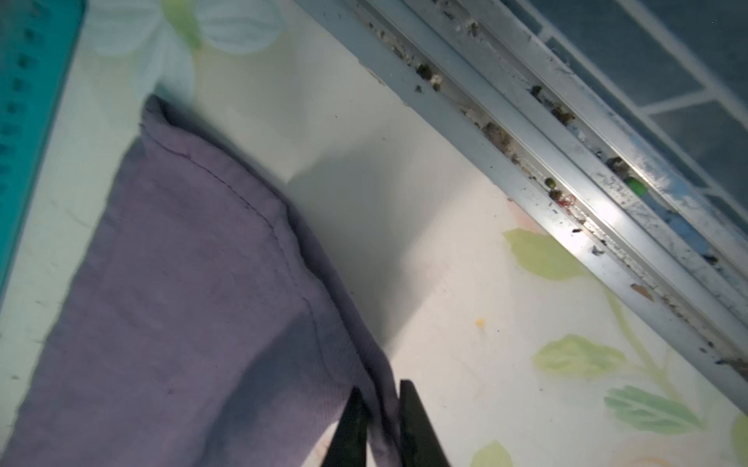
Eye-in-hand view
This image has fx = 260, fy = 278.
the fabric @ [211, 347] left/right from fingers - left: 9 centimeters
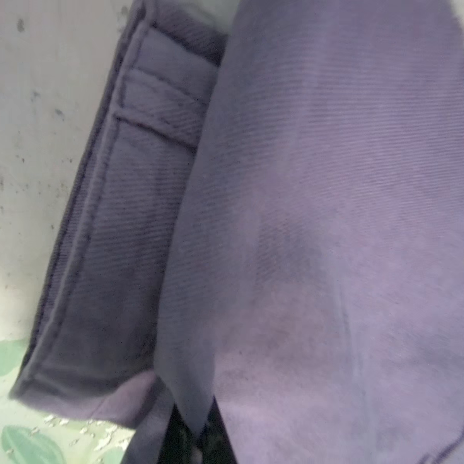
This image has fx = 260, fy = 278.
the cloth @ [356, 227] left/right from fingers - right: 7 centimeters
